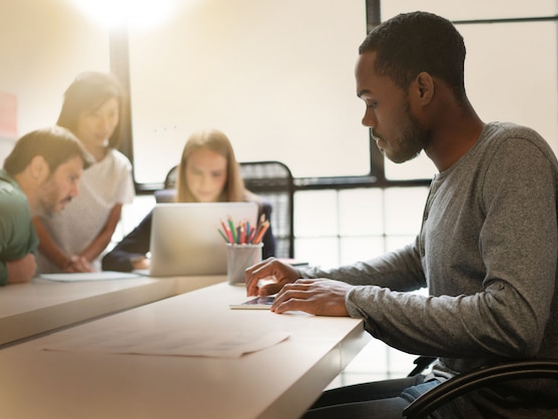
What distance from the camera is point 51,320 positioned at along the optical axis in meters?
1.53

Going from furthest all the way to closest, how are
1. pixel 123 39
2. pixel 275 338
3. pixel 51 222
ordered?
pixel 123 39, pixel 51 222, pixel 275 338

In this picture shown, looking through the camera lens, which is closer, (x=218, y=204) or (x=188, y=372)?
(x=188, y=372)

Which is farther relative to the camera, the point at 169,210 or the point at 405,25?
the point at 169,210

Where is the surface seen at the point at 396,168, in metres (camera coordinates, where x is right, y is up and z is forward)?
(0.61, 0.21, 3.75)

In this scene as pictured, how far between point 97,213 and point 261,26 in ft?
4.36

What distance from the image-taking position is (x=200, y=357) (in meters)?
0.95

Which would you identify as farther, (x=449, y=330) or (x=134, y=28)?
(x=134, y=28)

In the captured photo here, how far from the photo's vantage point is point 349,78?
3.75 metres

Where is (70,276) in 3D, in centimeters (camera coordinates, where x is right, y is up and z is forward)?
(-64, -20, 220)

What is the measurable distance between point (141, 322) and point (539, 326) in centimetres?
67

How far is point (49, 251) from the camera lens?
2978 millimetres

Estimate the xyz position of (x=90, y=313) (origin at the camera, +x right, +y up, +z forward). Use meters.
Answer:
(-0.45, -0.25, 1.70)

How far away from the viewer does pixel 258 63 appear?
3.85 meters

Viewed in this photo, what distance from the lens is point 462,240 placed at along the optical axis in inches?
48.4

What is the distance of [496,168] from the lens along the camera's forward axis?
1.18 metres

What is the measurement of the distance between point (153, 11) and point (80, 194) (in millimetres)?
1222

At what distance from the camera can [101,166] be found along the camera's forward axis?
3.48 m

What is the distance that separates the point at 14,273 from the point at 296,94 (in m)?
2.11

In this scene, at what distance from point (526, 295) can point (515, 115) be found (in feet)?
9.07

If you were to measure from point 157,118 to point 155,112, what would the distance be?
0.04 m

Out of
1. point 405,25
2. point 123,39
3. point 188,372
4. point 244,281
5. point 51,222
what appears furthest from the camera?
point 123,39

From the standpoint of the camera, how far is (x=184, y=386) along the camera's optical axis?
796mm
